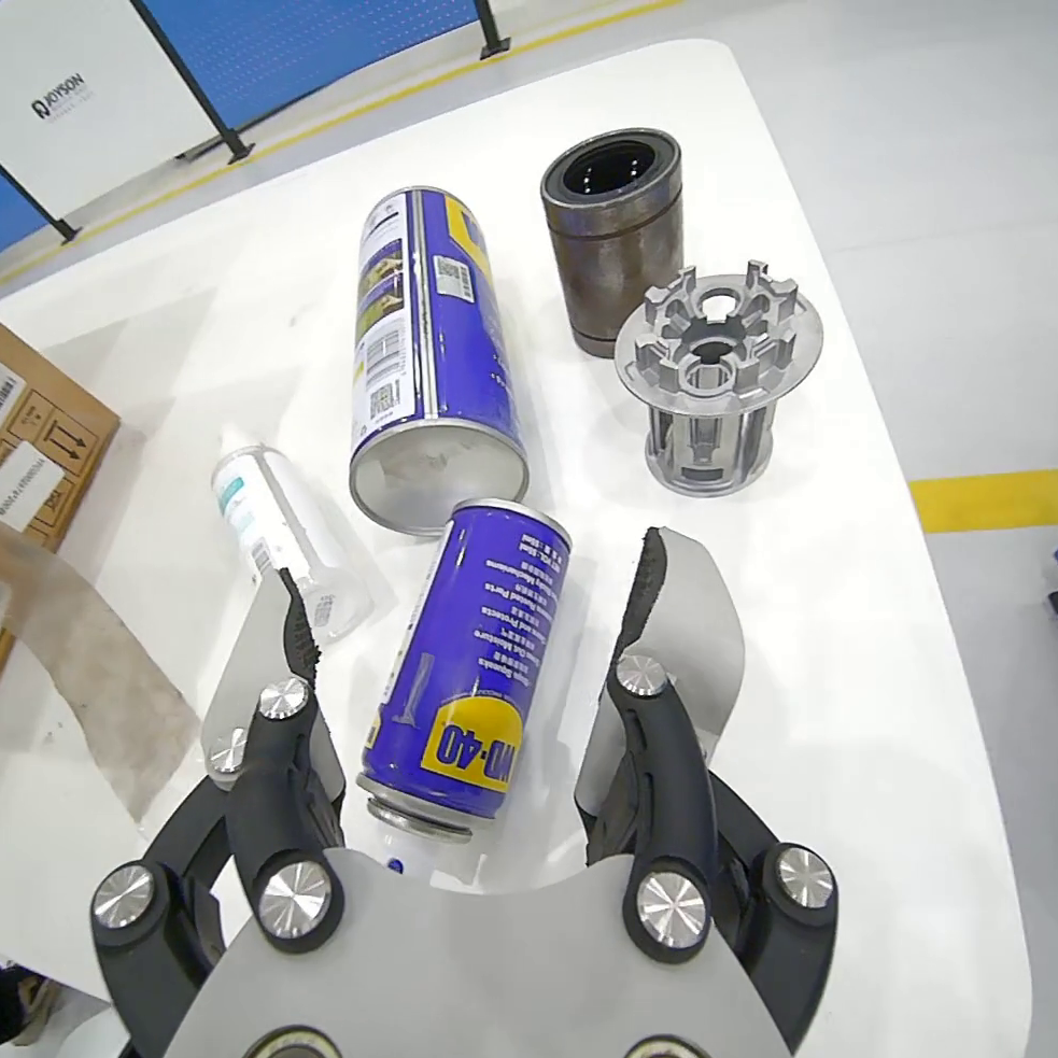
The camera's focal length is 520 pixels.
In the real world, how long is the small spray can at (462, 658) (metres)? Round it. 0.10 metres
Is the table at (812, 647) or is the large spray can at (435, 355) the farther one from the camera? the large spray can
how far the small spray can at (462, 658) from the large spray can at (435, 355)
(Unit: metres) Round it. 0.11 metres
